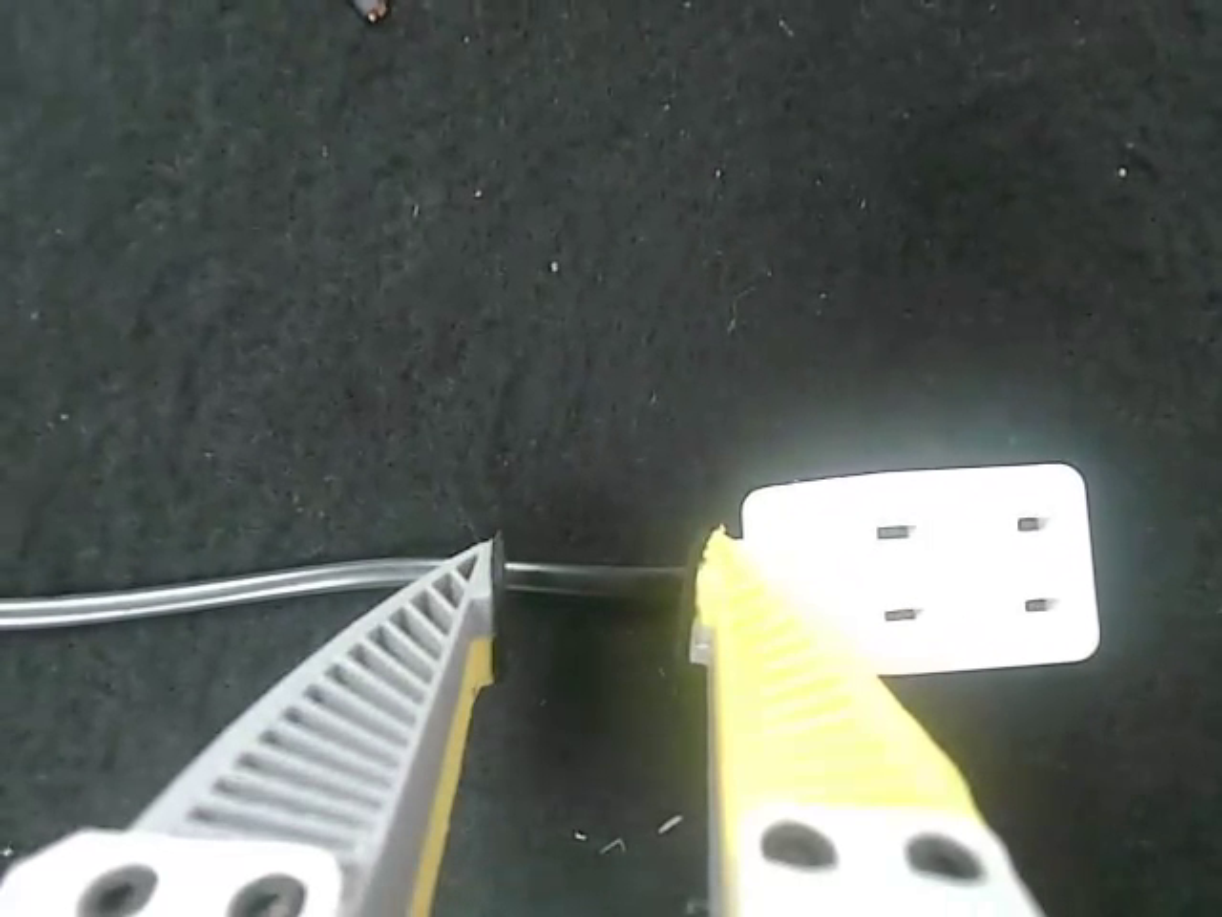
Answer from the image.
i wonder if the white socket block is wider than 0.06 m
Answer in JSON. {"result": false}
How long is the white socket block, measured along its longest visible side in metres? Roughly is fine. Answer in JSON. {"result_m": 0.04}
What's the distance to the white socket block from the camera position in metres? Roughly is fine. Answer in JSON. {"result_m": 0.13}
